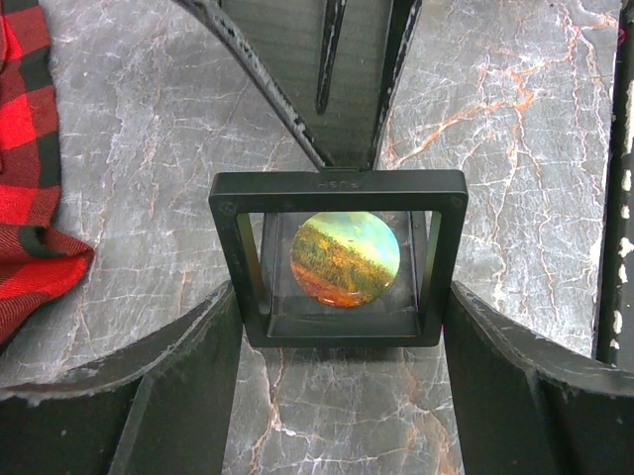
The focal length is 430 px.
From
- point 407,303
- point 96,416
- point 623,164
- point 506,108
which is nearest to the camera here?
point 96,416

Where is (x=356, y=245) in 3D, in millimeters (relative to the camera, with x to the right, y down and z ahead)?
(14, 3, 154)

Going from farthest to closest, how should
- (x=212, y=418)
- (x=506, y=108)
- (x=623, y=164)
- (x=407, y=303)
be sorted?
(x=506, y=108) → (x=623, y=164) → (x=407, y=303) → (x=212, y=418)

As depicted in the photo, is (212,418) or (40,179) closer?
(212,418)

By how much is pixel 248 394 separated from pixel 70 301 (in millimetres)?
98

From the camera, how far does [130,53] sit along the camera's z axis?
0.28 meters

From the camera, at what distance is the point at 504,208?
18.5 cm

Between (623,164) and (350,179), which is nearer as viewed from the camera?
(350,179)

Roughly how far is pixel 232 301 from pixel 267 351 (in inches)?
2.13

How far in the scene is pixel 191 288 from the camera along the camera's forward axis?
19.7 centimetres

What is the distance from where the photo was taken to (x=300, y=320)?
156mm

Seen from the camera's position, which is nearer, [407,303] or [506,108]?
[407,303]

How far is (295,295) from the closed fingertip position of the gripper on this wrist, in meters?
0.02

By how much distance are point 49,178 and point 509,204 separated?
0.772 ft

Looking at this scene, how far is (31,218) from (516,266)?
22.3 cm

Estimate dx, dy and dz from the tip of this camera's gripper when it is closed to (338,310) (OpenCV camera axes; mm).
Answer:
(-3, 8, 8)

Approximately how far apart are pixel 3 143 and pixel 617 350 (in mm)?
324

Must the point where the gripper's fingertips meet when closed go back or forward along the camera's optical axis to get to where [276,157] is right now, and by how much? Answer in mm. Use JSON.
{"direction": "forward", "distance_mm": 71}

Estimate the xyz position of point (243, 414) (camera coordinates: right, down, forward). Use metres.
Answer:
(-0.028, 0.069, 0.169)

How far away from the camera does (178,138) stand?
0.24 m

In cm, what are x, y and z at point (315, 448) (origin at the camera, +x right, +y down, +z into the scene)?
(0.0, 7.8, 15.8)

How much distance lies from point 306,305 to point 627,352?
0.398 ft

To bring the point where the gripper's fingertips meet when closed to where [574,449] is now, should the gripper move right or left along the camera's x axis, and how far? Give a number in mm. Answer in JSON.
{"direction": "right", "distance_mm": 26}

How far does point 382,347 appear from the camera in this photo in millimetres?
169

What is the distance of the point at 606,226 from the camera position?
0.17m

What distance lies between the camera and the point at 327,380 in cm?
16.8

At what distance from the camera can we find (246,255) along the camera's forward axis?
12.8cm
